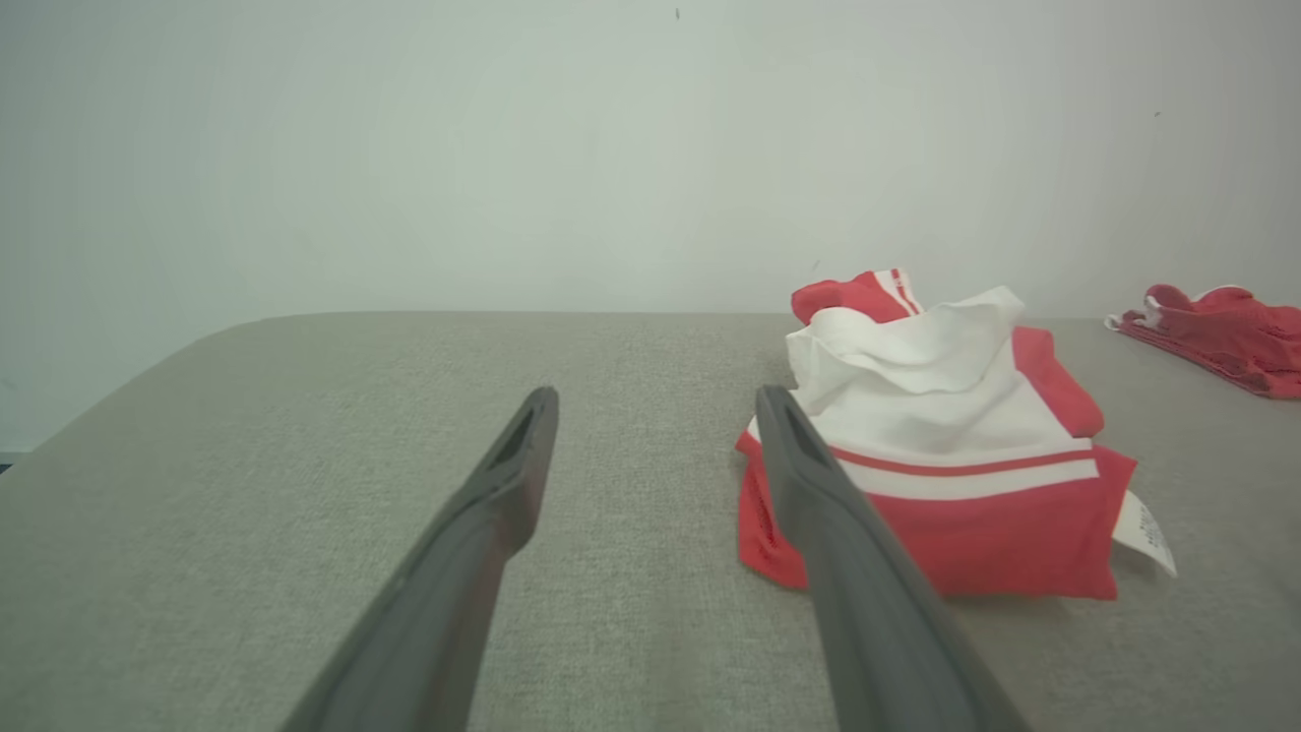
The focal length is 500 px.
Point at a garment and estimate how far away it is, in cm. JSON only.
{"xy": [955, 418], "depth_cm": 18.9}
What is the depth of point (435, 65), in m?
0.482
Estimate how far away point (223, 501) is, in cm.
23.6
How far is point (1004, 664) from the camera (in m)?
0.181
